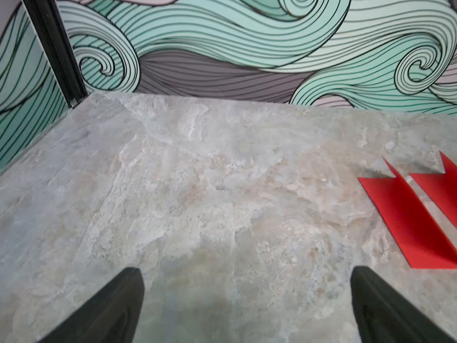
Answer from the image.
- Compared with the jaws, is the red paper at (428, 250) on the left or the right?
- Right
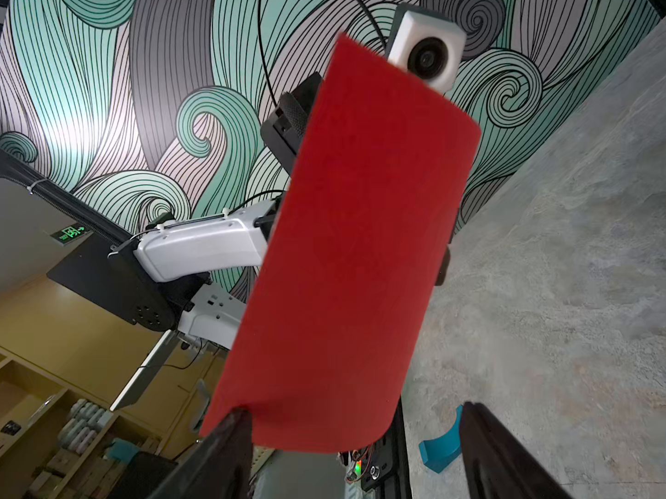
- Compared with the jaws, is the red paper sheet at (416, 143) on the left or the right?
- Right
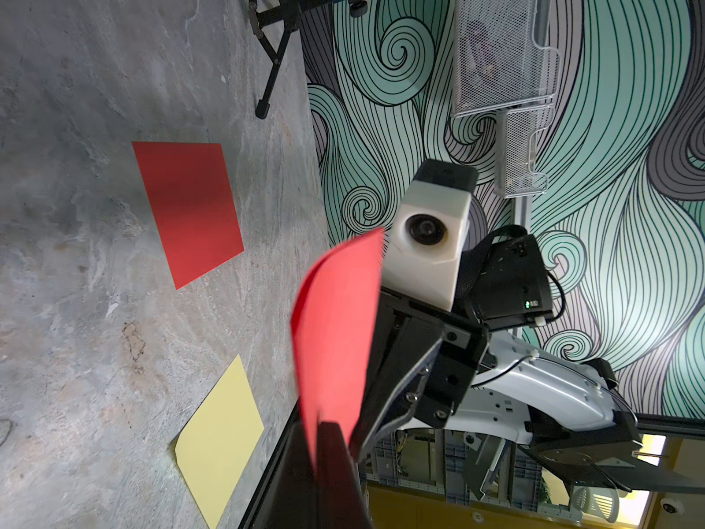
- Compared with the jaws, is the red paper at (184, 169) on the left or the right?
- Left
